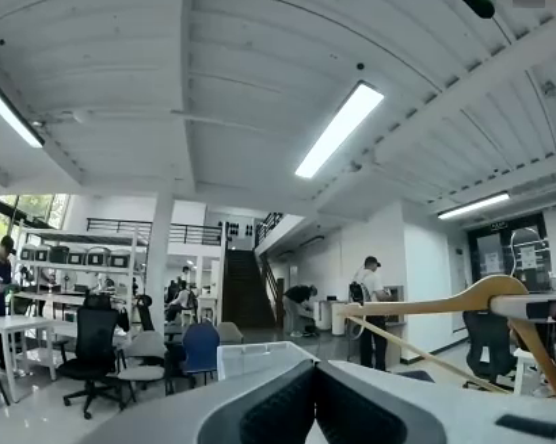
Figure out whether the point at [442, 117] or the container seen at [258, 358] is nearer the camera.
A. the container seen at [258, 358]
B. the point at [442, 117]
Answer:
A
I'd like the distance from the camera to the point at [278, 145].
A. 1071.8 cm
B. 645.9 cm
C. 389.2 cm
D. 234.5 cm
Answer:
D
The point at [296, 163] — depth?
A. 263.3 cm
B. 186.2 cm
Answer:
A
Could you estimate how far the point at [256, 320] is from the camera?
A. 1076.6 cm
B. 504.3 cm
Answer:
B
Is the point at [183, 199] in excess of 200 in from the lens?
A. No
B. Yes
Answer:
A
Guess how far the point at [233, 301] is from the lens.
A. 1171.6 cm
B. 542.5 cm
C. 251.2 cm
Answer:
B
